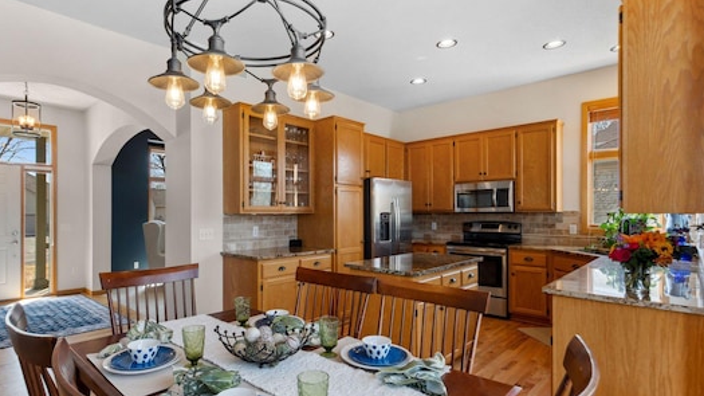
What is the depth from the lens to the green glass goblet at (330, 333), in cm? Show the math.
Opposite edges: (329, 315), (329, 357)
Real size across the view ≈ 16.0 cm
Size in the image = 357 − 315 = 42 px
Focal length ≈ 390 px
Distance = focal length × real size / size in the image = 390 × 16.0 / 42 = 148.6 cm
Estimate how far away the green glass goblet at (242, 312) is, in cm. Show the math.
Opposite edges: (241, 295), (243, 326)
Real size across the view ≈ 14.3 cm
Size in the image = √((243 − 241)² + (326 − 295)²) = 31 px
Distance = focal length × real size / size in the image = 390 × 14.3 / 31 = 179.9 cm
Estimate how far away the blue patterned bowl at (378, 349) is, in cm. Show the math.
Opposite edges: (362, 344), (391, 344)
Real size across the view ≈ 10.7 cm
Size in the image = 391 − 362 = 29 px
Distance = focal length × real size / size in the image = 390 × 10.7 / 29 = 143.9 cm
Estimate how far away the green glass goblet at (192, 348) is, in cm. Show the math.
Opposite edges: (193, 325), (193, 366)
Real size across the view ≈ 14.8 cm
Size in the image = 366 − 325 = 41 px
Distance = focal length × real size / size in the image = 390 × 14.8 / 41 = 140.8 cm
